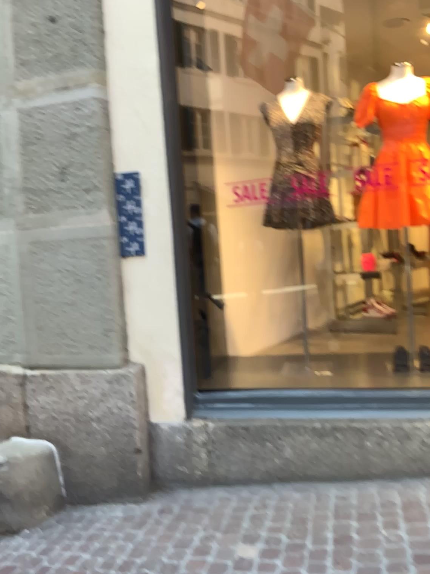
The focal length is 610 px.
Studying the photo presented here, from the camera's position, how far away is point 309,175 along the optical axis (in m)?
3.57

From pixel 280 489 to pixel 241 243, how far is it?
6.32 ft

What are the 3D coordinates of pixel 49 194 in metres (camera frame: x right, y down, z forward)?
(-0.89, -0.50, 3.25)

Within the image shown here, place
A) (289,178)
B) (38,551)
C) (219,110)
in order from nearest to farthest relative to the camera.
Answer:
1. (38,551)
2. (289,178)
3. (219,110)

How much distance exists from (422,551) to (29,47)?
305 centimetres

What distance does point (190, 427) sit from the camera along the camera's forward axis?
10.8ft

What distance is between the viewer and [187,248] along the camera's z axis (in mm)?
3339

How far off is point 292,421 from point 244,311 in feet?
4.92

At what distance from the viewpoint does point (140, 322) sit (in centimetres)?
334

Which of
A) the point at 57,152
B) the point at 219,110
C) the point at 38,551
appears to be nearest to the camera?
the point at 38,551

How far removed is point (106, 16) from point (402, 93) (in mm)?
1659

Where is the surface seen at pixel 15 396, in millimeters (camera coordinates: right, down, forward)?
(-1138, 621, 3421)

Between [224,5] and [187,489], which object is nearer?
[187,489]

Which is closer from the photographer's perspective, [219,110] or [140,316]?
[140,316]

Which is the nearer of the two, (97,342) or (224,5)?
(97,342)

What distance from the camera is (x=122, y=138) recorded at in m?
3.22

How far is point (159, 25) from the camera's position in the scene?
3182 millimetres

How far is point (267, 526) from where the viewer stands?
9.09 ft

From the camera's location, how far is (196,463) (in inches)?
131

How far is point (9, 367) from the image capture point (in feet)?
11.4

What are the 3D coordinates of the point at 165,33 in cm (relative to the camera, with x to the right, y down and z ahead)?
(-27, -135, 323)

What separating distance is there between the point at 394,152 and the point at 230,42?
5.38ft

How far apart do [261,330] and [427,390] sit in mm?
1735
